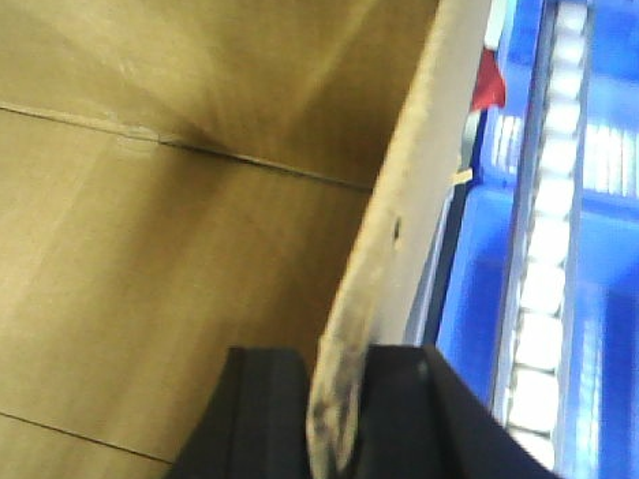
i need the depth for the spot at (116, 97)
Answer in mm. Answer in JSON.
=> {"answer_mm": 331}
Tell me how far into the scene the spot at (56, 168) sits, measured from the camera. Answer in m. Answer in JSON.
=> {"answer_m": 0.347}
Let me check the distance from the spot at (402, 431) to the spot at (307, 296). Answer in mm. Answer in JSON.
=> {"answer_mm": 226}
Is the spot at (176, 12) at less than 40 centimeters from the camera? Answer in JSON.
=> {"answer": true}
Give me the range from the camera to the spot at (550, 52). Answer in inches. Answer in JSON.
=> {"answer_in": 21.8}
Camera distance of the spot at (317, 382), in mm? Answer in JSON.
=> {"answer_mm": 94}
